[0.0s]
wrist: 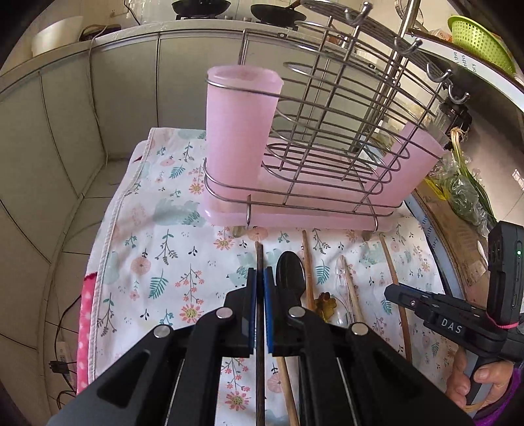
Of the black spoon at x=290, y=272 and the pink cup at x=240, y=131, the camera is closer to the pink cup.
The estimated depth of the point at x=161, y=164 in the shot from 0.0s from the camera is 27 cm.
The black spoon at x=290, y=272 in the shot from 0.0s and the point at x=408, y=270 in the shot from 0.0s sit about 20 cm from each other.
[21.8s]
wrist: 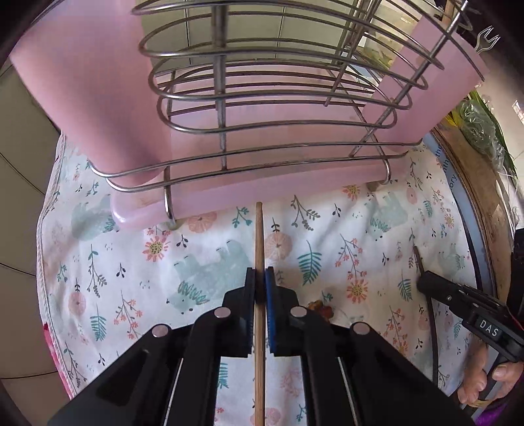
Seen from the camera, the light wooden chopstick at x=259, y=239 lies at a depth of 13 cm.
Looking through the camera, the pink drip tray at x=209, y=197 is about 12 cm away.
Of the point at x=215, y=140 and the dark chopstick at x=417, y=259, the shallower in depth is the point at x=215, y=140.
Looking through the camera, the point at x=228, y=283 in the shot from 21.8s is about 13 cm away.
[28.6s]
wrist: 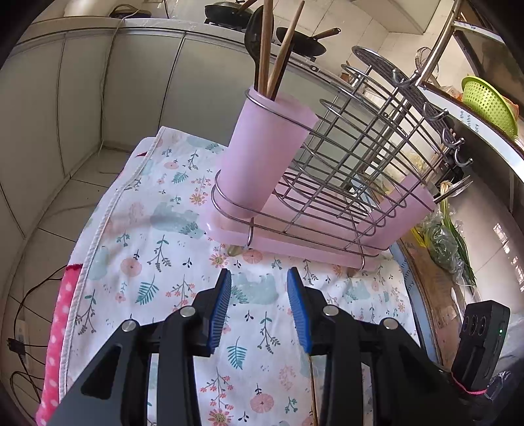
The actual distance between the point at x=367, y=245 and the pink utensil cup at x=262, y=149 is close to 20 cm.
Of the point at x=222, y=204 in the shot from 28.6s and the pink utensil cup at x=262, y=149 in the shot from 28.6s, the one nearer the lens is the pink utensil cup at x=262, y=149 in the shot from 28.6s.
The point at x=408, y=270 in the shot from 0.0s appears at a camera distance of 24 cm.
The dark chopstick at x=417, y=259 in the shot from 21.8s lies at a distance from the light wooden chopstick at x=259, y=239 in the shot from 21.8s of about 17 cm.
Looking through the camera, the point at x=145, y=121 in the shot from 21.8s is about 8 cm away.
